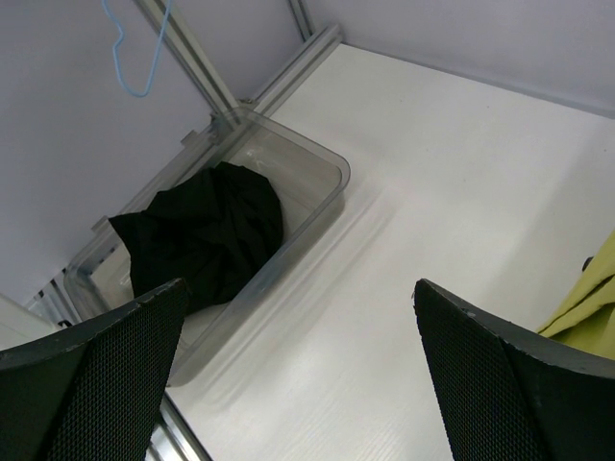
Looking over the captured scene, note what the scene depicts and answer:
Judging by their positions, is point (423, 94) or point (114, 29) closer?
point (114, 29)

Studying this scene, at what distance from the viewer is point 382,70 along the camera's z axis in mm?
726

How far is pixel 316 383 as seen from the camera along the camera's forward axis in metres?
0.481

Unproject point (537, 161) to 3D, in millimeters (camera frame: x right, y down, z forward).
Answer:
(327, -102, 530)

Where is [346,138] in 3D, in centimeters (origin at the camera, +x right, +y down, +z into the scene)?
(6.9, -16.9, 67.0)

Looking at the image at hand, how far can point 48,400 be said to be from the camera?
0.070 meters

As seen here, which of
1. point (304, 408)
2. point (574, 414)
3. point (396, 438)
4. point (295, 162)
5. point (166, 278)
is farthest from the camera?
point (295, 162)

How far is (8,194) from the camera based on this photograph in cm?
60.1

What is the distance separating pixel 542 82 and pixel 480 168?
17.9cm

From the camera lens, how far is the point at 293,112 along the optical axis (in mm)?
752

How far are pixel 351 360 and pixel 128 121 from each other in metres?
0.550

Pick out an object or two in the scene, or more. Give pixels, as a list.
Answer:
- bin (317, 206)

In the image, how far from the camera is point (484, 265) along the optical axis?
0.485 metres

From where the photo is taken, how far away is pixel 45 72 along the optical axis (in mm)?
551

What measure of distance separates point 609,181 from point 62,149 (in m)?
0.814

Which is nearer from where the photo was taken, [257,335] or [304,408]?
[304,408]

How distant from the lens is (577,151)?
51.8 cm

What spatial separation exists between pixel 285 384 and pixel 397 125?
45.3 centimetres
